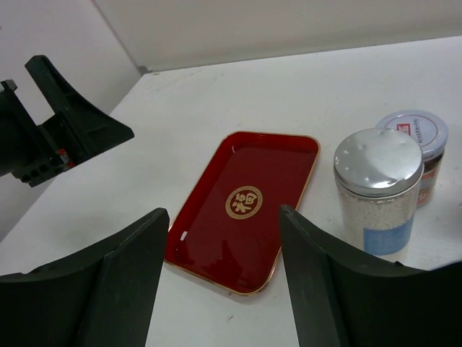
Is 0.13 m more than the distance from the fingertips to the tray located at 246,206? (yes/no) No.
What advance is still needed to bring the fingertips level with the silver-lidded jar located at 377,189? Roughly 31 mm.
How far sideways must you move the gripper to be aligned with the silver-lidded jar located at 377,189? Right by 101 mm.
